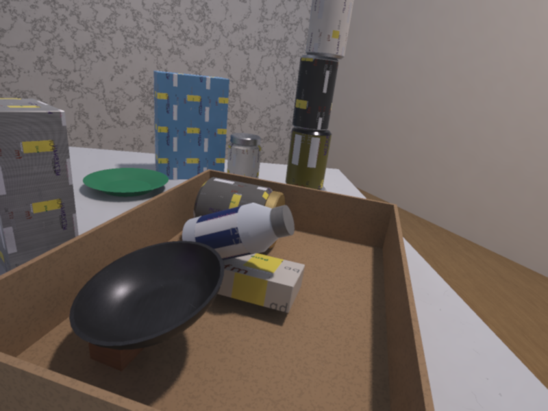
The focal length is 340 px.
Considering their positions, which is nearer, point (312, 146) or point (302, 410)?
point (302, 410)

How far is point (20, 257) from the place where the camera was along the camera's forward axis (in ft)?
1.152

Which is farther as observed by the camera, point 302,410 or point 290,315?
point 290,315

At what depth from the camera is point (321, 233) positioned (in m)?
0.538

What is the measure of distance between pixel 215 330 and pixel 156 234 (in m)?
0.170

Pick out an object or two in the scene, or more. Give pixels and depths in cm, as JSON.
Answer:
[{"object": "can", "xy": [307, 158], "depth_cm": 60.9}, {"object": "box", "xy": [262, 281], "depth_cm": 33.4}, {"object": "plate", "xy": [125, 181], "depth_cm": 67.2}]

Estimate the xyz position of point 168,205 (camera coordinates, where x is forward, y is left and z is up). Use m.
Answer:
(0.450, 0.140, 0.000)

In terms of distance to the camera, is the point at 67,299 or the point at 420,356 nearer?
the point at 420,356

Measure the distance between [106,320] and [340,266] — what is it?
29.0cm

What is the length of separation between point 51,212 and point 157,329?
198mm

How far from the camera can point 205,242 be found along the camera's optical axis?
13.05 inches

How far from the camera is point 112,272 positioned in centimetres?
29.8

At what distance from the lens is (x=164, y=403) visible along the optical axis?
24.7cm

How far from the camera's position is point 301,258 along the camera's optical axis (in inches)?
18.28

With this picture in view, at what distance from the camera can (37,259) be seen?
0.893 ft

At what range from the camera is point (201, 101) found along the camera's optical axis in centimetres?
68.6

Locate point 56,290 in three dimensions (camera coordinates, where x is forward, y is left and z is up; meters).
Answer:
(0.296, 0.189, -0.074)

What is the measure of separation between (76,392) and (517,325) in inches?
93.20
